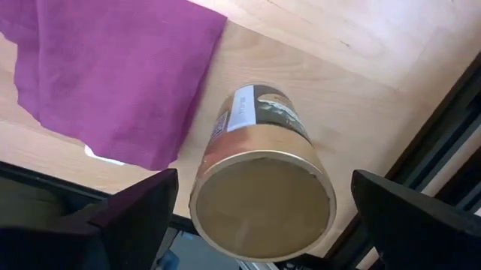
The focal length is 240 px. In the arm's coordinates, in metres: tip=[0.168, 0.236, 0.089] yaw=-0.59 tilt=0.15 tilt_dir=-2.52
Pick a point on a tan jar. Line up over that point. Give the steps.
Tan jar: pixel (259, 177)
Where the gripper would land: (265, 177)
Error right in the image: about -0.003 m
Error up in the image: about 0.012 m
Image right, in the arm's axes = (cos(yaw), sin(yaw)) = (cos(-0.59), sin(-0.59)) = (0.831, -0.556)
Image up, in the arm's axes = (-sin(yaw), cos(yaw)) = (0.556, 0.831)
Move = error right * image right + error up * image up = -0.003 * (0.831, -0.556) + 0.012 * (0.556, 0.831) = (0.004, 0.012) m
New position = tip + move = (0.168, 0.236) + (0.004, 0.012) = (0.172, 0.248) m
Distance to move = sqrt(0.004^2 + 0.012^2) = 0.013 m
Lined up before moving (within 0.02 m)? 0.013 < 0.02, so yes
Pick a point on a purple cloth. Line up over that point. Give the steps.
Purple cloth: pixel (113, 71)
Where the gripper would land: (265, 177)
Error right in the image: about -0.096 m
Error up in the image: about 0.031 m
Image right, in the arm's axes = (cos(yaw), sin(yaw)) = (cos(-0.59), sin(-0.59)) = (0.831, -0.556)
Image up, in the arm's axes = (-sin(yaw), cos(yaw)) = (0.556, 0.831)
Move = error right * image right + error up * image up = -0.096 * (0.831, -0.556) + 0.031 * (0.556, 0.831) = (-0.063, 0.079) m
New position = tip + move = (0.168, 0.236) + (-0.063, 0.079) = (0.105, 0.315) m
Distance to move = sqrt((-0.063)^2 + 0.079^2) = 0.101 m
Lined up before moving (within 0.02 m)? 0.101 >= 0.02, so no
